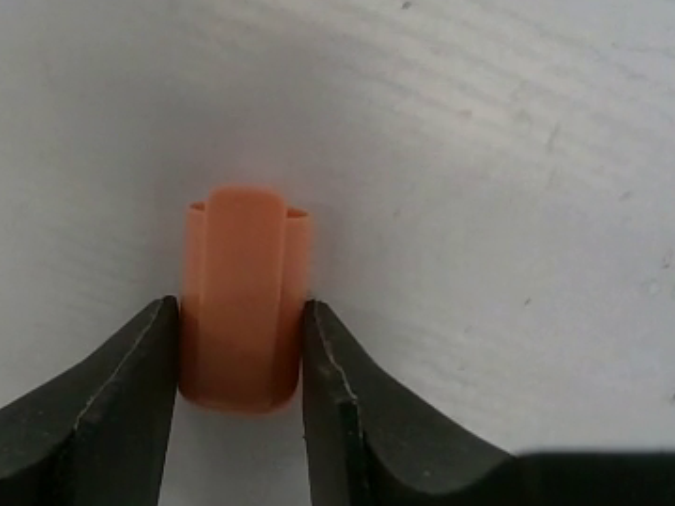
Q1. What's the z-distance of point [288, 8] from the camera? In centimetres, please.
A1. The depth is 13.7 centimetres.

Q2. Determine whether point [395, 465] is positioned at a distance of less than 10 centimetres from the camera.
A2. yes

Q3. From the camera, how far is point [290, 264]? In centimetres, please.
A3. I'd say 13.7 centimetres.

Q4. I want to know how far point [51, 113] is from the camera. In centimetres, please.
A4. Somewhere near 13.7 centimetres.

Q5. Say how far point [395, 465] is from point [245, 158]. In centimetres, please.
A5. Close to 8.4 centimetres.

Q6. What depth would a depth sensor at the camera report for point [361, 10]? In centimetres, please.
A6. Roughly 13.8 centimetres.

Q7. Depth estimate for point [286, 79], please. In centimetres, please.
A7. Roughly 14.0 centimetres from the viewpoint.

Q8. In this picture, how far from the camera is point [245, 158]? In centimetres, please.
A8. Around 14.2 centimetres.

